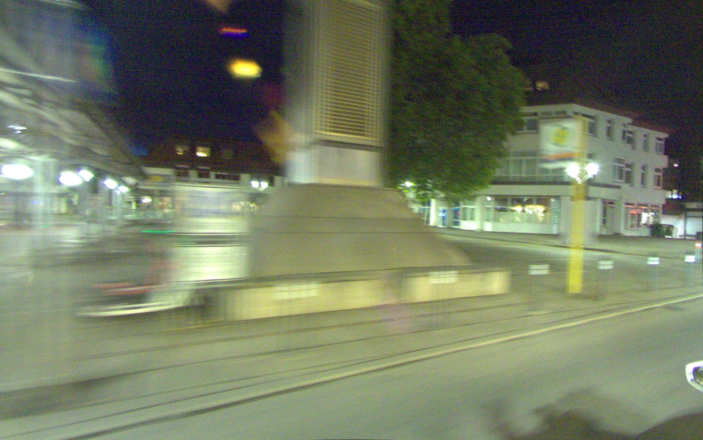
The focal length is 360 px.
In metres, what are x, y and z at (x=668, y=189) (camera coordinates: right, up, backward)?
(41.97, 4.32, -48.18)

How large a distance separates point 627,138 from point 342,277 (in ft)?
149

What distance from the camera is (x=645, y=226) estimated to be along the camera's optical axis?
133 feet

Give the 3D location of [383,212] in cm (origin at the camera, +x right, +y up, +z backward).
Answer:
(58, 20, -718)

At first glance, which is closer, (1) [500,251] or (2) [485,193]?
(1) [500,251]

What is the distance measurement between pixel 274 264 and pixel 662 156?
51.8 m

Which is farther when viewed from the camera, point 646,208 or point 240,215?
point 646,208

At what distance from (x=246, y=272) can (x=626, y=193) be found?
45.4 metres

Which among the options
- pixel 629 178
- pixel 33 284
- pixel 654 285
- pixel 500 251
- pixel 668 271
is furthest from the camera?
pixel 629 178

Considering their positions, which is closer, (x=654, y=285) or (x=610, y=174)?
(x=654, y=285)

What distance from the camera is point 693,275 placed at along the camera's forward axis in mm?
10182

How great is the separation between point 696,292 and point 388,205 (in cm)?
710

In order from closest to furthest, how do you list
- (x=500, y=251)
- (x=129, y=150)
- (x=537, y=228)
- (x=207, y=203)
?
(x=207, y=203) < (x=500, y=251) < (x=129, y=150) < (x=537, y=228)

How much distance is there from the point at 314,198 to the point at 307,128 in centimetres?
150

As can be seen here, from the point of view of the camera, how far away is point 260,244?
5650 millimetres

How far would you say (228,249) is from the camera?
4648 mm

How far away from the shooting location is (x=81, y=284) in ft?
20.2

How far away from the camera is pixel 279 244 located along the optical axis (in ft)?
19.1

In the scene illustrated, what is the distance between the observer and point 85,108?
3151mm

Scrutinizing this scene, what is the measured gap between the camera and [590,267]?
10.6 m

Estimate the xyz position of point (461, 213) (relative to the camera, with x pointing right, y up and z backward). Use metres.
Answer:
(11.41, 0.89, -38.15)

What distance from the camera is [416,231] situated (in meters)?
7.25

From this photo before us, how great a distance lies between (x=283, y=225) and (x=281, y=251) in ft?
1.63
